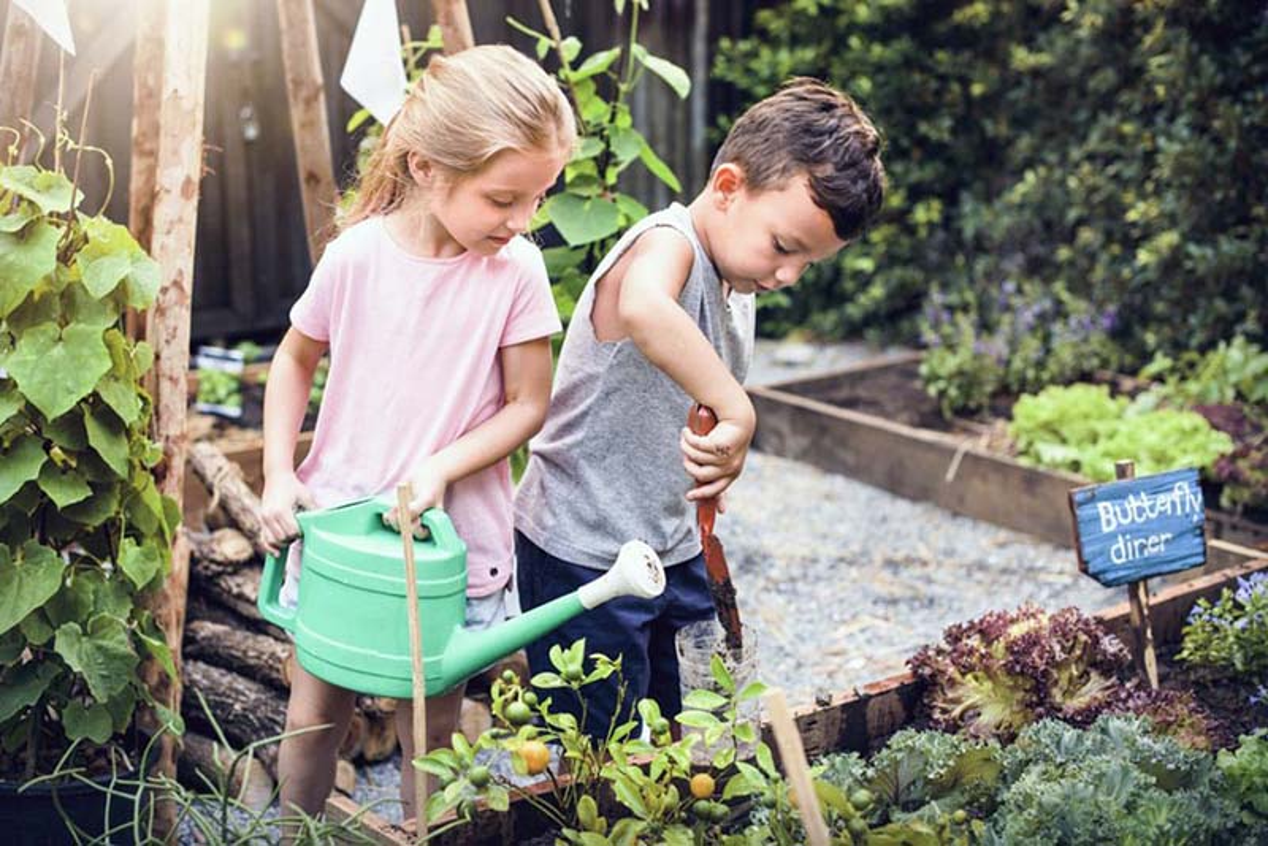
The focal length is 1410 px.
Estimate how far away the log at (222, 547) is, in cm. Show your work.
Endpoints: (190, 551), (253, 545)
Physical size ≈ 14.3 cm
Size in the image = √((253 - 190)² + (551 - 545)²) = 63 px
Distance = focal length · physical size / size in the image = 1410 · 14.3 / 63 = 320.0 cm
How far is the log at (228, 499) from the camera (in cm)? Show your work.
Endpoints: (190, 443), (260, 544)
Physical size ≈ 29.9 cm
Size in the image = √((260 - 190)² + (544 - 443)²) = 123 px
Distance = focal length · physical size / size in the image = 1410 · 29.9 / 123 = 342.8 cm
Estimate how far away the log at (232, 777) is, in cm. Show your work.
Endpoints: (179, 751), (274, 792)
Physical size ≈ 20.6 cm
Size in the image = √((274 - 179)² + (792 - 751)²) = 103 px
Distance = focal length · physical size / size in the image = 1410 · 20.6 / 103 = 282.0 cm
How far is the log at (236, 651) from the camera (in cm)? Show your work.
Endpoints: (185, 631), (288, 669)
Physical size ≈ 23.1 cm
Size in the image = √((288 - 185)² + (669 - 631)²) = 110 px
Distance = focal length · physical size / size in the image = 1410 · 23.1 / 110 = 296.1 cm
